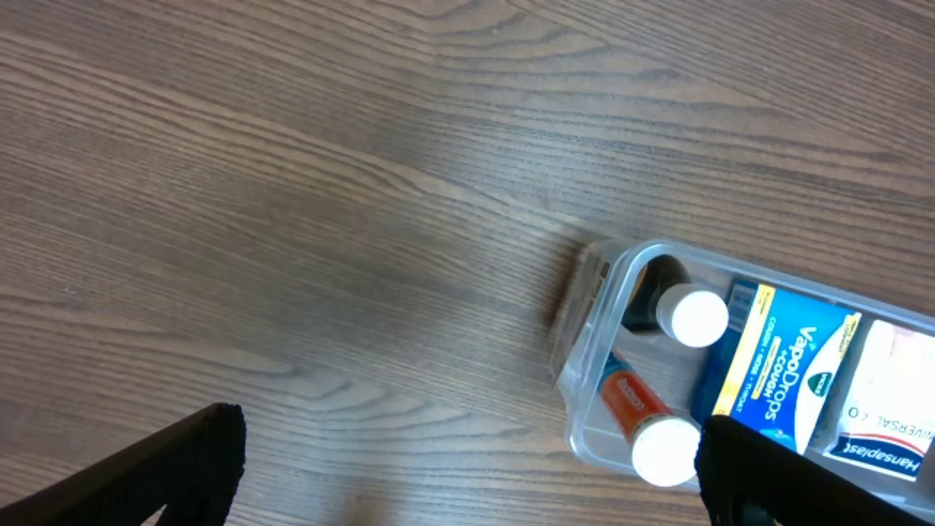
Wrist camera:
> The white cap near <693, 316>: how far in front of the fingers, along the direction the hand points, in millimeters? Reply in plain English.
The white cap near <693, 316> lies ahead of the gripper tips, along the gripper axis, by 131 mm.
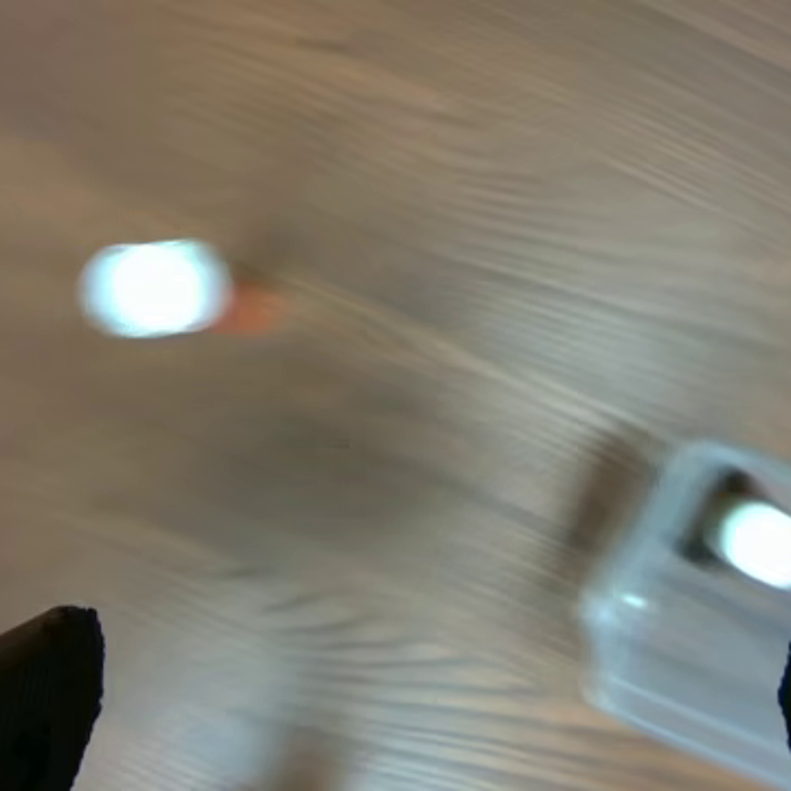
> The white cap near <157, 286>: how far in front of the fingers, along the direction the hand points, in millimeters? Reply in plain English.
The white cap near <157, 286> lies ahead of the gripper tips, along the gripper axis, by 180 mm.
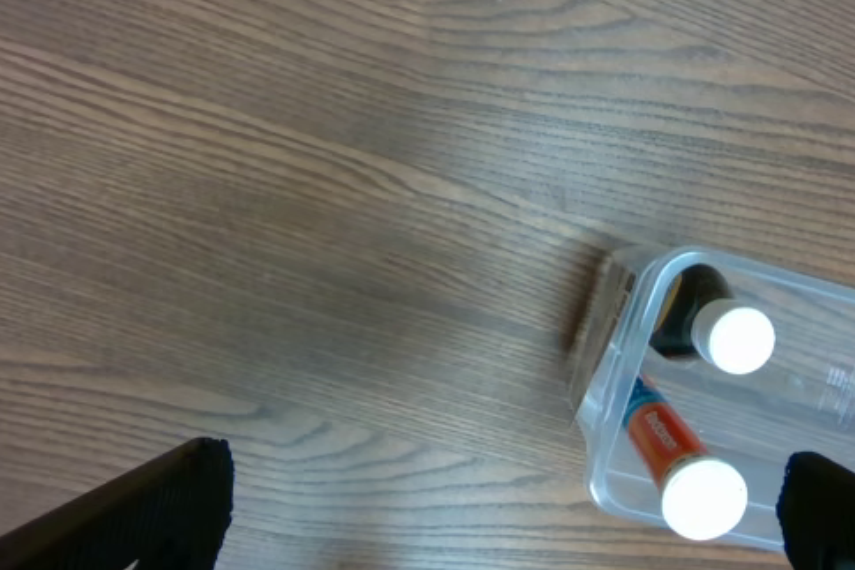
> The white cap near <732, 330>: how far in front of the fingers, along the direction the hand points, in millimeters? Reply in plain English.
The white cap near <732, 330> lies ahead of the gripper tips, along the gripper axis, by 136 mm.
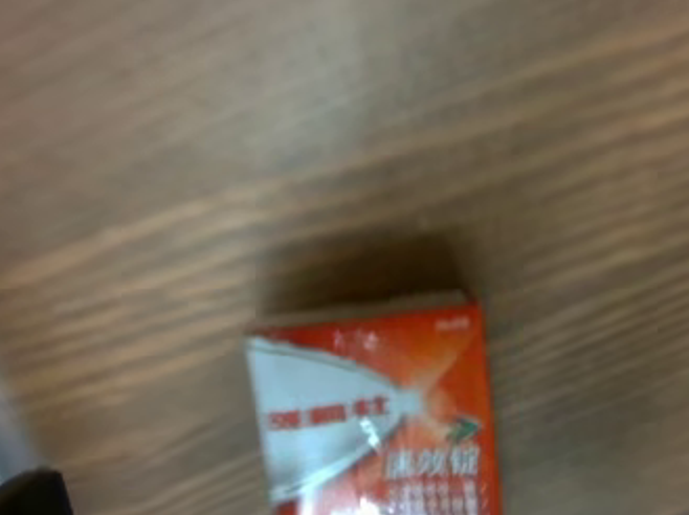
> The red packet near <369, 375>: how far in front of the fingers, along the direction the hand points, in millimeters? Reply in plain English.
The red packet near <369, 375> lies ahead of the gripper tips, along the gripper axis, by 97 mm.
